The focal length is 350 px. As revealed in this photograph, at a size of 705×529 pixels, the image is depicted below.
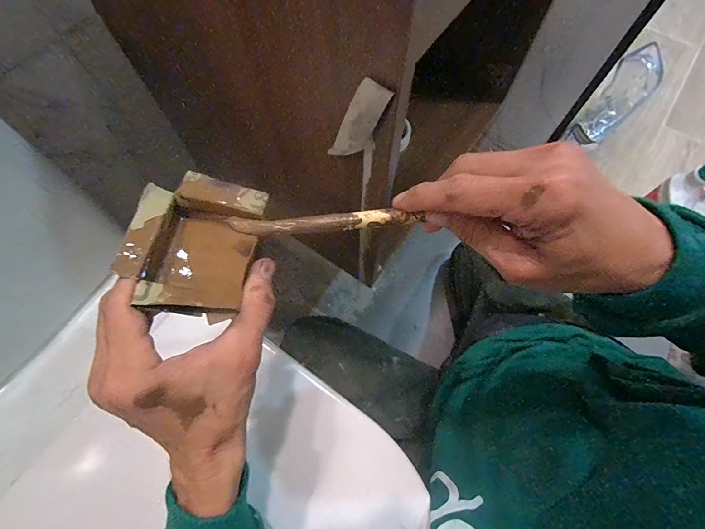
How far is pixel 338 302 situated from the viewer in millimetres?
898

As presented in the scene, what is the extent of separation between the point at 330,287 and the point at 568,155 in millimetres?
776

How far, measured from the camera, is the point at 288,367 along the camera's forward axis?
399mm

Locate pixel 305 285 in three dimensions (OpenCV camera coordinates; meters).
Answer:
(-0.122, 0.053, 0.915)

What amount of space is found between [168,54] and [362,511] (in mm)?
634

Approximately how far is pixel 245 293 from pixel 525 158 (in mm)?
173

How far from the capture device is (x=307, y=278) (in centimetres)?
91.9

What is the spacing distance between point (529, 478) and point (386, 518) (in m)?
0.140

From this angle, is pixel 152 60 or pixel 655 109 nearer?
pixel 152 60

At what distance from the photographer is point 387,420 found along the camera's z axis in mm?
533

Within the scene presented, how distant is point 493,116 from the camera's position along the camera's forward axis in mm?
907

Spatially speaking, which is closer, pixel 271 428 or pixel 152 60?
pixel 271 428

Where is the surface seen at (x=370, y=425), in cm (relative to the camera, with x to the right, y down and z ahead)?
(2.0, 17.3, 37.9)

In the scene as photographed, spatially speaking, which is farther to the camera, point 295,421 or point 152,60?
point 152,60

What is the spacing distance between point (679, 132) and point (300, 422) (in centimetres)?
139.6

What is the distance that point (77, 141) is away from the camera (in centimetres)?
50.3

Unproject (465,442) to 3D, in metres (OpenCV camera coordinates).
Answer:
(0.131, 0.206, 0.408)

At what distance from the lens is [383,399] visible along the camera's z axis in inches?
21.78

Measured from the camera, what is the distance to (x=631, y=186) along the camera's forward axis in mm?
1029

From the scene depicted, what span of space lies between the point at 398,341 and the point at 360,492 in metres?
0.524

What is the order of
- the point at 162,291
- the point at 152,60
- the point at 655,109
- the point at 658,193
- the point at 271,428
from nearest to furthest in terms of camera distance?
the point at 162,291, the point at 271,428, the point at 152,60, the point at 658,193, the point at 655,109

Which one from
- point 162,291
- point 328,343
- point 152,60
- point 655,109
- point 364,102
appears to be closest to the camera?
point 162,291

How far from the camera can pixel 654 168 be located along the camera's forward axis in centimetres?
104.8
